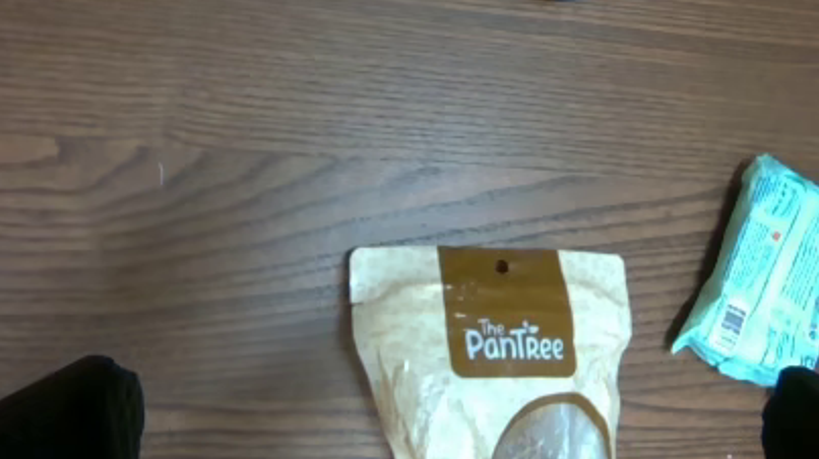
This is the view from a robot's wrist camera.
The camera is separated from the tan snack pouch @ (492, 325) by 12.4 in.
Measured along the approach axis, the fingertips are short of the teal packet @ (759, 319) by 8.4 in.
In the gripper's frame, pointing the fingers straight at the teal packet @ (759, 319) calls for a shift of 6.7 in to the right and 6.4 in down.
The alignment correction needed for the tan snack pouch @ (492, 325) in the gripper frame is 0.9 in to the right and 5.4 in down.
